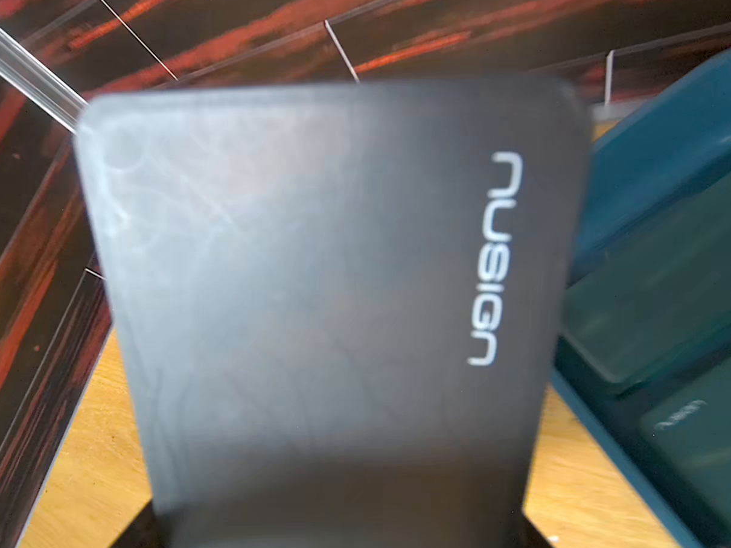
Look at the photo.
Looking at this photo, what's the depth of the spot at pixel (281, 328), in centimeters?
6.0 centimeters.
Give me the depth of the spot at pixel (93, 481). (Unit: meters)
0.465 meters.
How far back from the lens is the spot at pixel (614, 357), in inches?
11.3 inches.
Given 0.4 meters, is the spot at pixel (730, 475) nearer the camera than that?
Yep.
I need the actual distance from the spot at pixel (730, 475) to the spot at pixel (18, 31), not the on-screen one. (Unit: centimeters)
77.6 centimeters.
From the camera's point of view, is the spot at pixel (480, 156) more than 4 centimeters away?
Yep.
